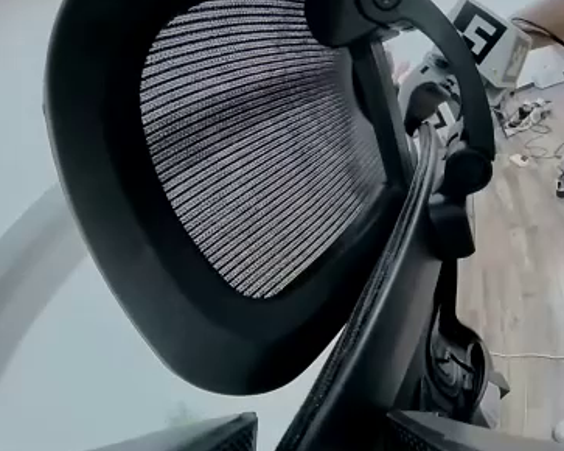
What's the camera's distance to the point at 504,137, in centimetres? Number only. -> 192.9
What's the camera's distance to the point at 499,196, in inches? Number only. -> 55.1
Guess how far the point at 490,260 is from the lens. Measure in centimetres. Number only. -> 107.6
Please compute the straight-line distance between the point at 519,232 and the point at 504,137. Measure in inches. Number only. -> 64.6
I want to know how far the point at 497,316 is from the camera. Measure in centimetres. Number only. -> 79.7
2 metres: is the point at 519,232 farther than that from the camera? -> Nope.
